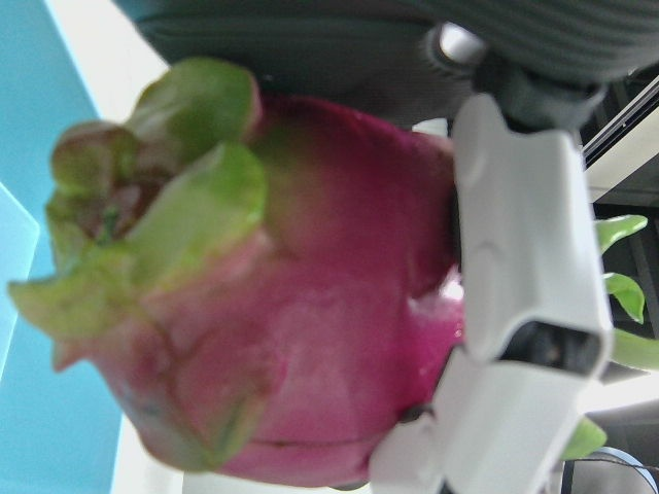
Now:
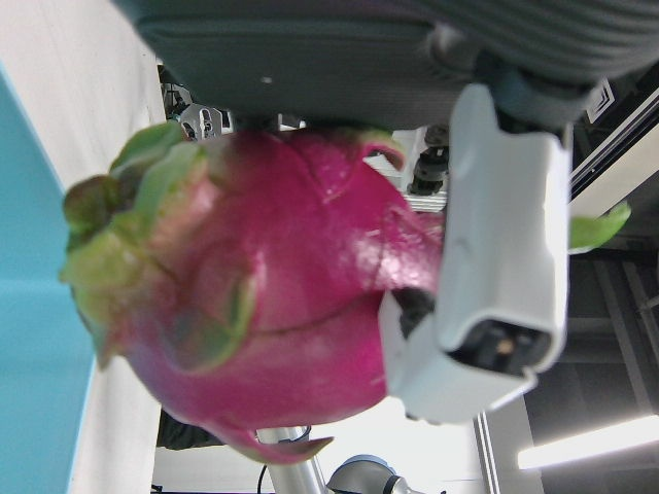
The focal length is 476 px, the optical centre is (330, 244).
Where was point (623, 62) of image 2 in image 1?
on the gripper
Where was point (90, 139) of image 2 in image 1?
hidden
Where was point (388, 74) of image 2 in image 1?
on the gripper
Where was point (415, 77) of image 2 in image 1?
on the gripper
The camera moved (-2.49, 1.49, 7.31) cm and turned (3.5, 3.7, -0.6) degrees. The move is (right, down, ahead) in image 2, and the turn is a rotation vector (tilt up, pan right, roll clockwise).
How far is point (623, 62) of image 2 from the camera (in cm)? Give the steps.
Same point in image 1: it moves with the camera, so can't triangulate
Depth by eye ≈ 6.5 cm
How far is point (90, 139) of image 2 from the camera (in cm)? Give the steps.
Same point in image 1: hidden, so can't triangulate
Depth by eye ≈ 61.1 cm
